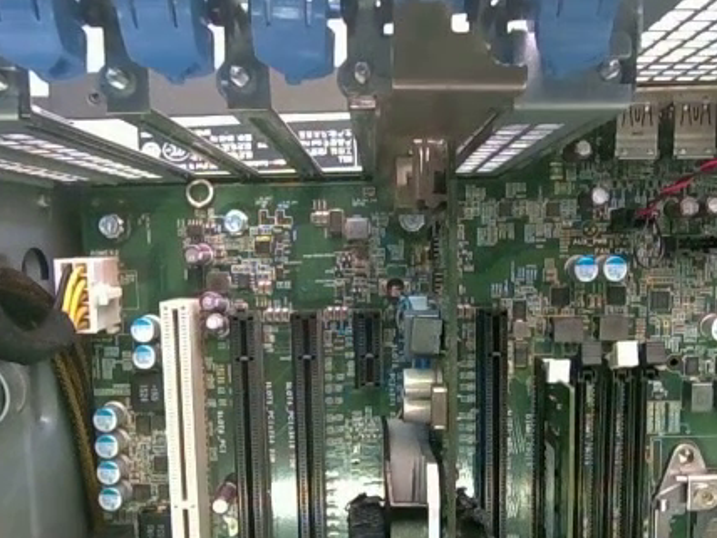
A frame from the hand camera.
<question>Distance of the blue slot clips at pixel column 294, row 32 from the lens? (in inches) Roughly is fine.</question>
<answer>4</answer>
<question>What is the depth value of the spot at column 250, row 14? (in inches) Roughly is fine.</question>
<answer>4</answer>
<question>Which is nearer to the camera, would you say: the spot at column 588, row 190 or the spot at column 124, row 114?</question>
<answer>spot at column 124, row 114</answer>
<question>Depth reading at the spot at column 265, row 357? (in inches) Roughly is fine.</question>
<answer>9</answer>
